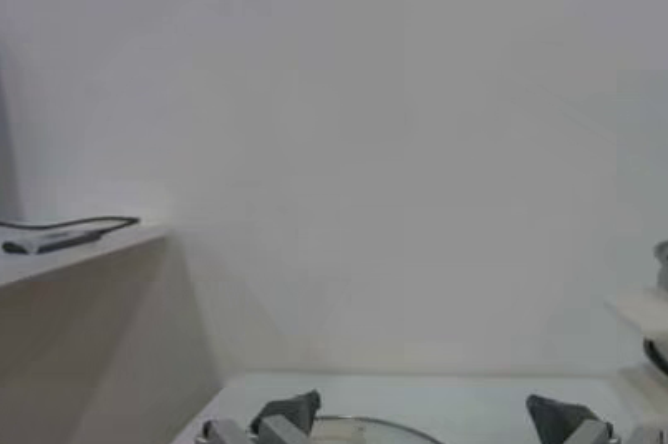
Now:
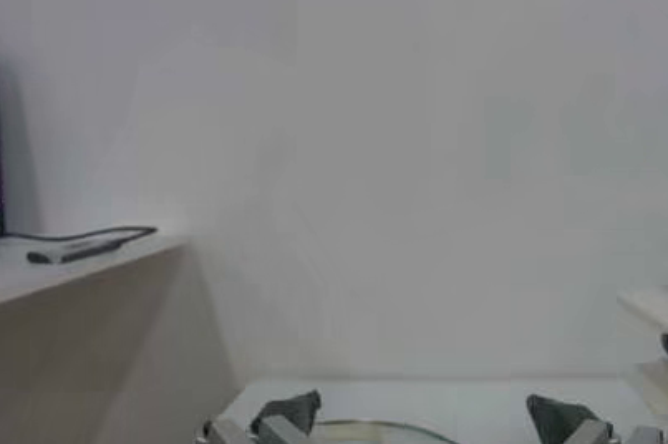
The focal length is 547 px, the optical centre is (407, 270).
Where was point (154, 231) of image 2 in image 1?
[136, 221]
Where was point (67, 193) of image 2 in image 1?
[47, 180]
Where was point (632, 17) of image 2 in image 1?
[623, 18]
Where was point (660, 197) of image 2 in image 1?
[647, 200]
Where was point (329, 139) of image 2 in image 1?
[316, 133]
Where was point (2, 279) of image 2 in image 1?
out of view
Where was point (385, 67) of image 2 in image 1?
[374, 61]
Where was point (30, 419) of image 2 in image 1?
[6, 411]
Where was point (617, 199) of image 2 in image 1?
[604, 201]
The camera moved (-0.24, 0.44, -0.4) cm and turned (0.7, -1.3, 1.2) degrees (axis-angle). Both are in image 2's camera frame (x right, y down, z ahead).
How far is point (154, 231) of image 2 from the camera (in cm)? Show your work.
Match in image 1: (136, 221)
Lens distortion: small
With the camera's turn undone = (136, 221) rotated by (-0.7, 1.3, -1.2) degrees = (151, 234)
Disparity in x = 151 - 154 = -3 px, too small to triangulate
Estimated depth ~ 67.4 cm
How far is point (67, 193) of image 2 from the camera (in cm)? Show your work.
Match in image 1: (47, 180)
Lens distortion: small
With the camera's turn undone = (47, 180) rotated by (-0.7, 1.3, -1.2) degrees = (63, 195)
Disparity in x = 63 - 67 = -4 px, too small to triangulate
Estimated depth ~ 73.1 cm
